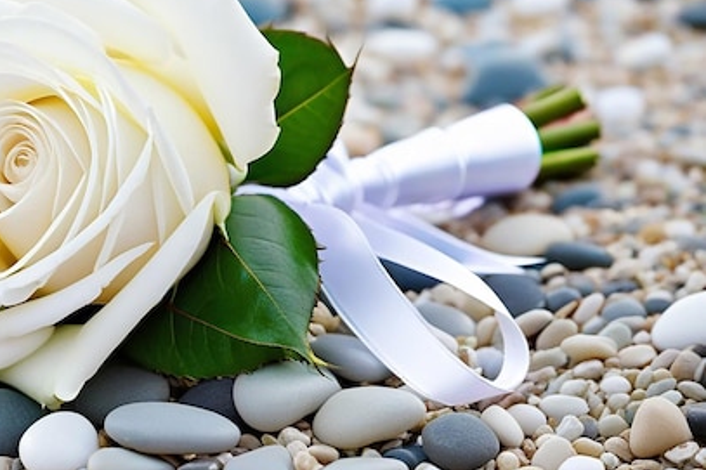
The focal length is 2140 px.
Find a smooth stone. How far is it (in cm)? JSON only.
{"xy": [170, 429], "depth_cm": 40.1}
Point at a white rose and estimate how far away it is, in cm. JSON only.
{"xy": [54, 162], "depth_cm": 39.5}
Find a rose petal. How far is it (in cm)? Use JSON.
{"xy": [195, 28], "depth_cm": 40.0}
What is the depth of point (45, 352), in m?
0.410
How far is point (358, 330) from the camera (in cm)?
42.7
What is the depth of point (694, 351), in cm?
42.3
